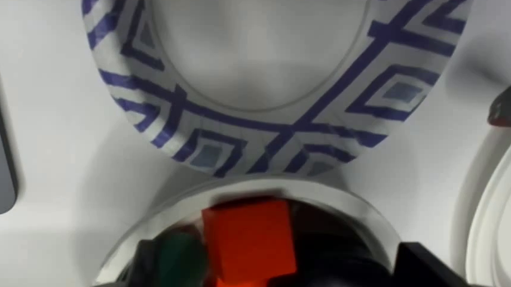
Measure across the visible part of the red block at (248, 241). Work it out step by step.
Physical size ≈ 3.1 cm
Edges: (244, 202), (254, 281)
Size in pixels = √((254 − 244)² + (281 − 202)²) = 80 px
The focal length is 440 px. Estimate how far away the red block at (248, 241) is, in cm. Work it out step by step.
Depth = focal length × physical size ÷ size in pixels = 440 × 3.1 ÷ 80 = 17.1 cm
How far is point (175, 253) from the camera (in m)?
0.206
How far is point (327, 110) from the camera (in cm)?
20.4
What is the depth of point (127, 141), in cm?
21.3
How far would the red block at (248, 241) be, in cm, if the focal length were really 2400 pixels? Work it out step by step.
Depth = focal length × physical size ÷ size in pixels = 2400 × 3.1 ÷ 80 = 93.0 cm
